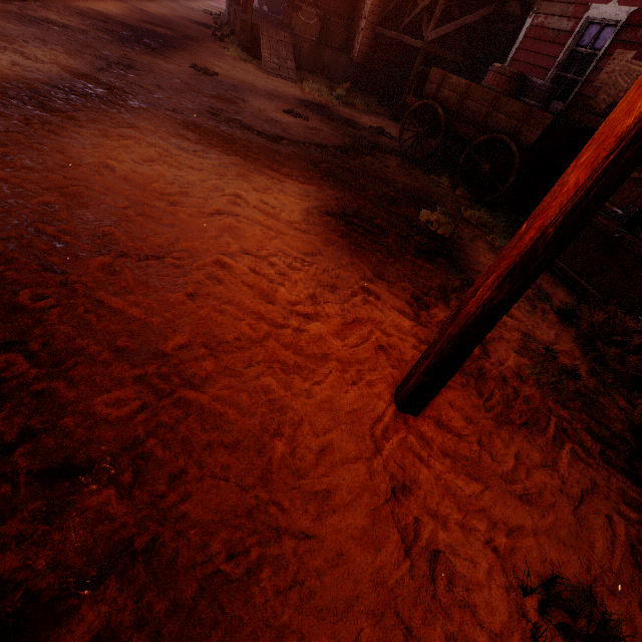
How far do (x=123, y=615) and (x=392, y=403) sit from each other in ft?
5.55

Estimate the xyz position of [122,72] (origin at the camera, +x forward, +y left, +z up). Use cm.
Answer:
(606, 374, 469)

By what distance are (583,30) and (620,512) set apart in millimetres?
9078

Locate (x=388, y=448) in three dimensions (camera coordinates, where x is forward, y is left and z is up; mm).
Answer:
(1972, -416, -786)

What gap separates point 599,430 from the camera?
2621 millimetres

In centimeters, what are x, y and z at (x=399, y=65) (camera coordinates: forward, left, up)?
(1248, -306, 993)

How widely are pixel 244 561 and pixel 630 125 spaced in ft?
7.18

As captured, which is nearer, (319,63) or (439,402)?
(439,402)

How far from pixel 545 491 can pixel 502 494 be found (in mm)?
339

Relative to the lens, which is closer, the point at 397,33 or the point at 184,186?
the point at 184,186

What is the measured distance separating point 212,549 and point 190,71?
9.52m

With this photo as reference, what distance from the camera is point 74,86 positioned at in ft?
16.0

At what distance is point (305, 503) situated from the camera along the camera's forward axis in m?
1.66

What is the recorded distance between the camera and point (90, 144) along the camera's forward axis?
3721mm

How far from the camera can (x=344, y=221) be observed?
4.14 meters

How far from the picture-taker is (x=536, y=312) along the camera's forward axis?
12.5 ft

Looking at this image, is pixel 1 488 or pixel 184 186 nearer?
pixel 1 488

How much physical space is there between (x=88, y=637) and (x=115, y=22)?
13611 mm

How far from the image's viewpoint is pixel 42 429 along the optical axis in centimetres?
157

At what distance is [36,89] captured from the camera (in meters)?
4.42

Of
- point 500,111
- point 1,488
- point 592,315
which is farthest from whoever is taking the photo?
point 500,111

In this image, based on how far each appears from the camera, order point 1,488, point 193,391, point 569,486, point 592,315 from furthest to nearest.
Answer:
1. point 592,315
2. point 569,486
3. point 193,391
4. point 1,488

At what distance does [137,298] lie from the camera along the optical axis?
2291 millimetres
